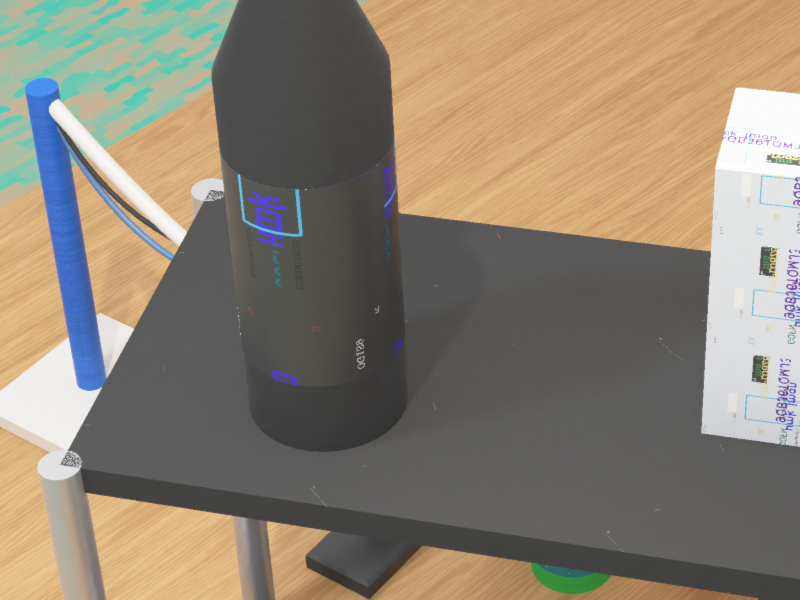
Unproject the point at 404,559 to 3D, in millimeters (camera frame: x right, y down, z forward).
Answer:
(3, 166, 1452)

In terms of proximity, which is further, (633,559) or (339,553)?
(339,553)

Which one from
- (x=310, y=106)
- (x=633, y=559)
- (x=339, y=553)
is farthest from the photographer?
(x=339, y=553)

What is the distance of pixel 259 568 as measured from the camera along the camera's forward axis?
4.527ft

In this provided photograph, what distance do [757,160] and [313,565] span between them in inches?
22.95

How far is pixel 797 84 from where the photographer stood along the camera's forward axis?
6.113 feet

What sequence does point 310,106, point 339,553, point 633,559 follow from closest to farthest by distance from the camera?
point 310,106 → point 633,559 → point 339,553

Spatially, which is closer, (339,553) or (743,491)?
(743,491)

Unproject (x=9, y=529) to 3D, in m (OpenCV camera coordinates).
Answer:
(-0.257, 0.151, 1.497)

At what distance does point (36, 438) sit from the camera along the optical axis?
61.11 inches

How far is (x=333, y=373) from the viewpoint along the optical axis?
1.019 m

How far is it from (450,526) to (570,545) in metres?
0.054

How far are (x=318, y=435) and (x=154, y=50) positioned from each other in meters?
2.628

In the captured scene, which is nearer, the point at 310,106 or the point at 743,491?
the point at 310,106

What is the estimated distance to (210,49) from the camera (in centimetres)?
360.0

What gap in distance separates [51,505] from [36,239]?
71.5cm

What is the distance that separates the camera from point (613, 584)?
1.435 metres

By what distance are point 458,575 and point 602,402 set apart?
0.405 meters

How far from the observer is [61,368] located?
1.600 meters

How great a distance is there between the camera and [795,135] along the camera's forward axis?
3.171 ft

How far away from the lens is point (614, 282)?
44.73 inches

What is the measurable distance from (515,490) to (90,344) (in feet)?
1.958

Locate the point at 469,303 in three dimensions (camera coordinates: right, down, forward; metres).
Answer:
(0.035, 0.002, 1.128)
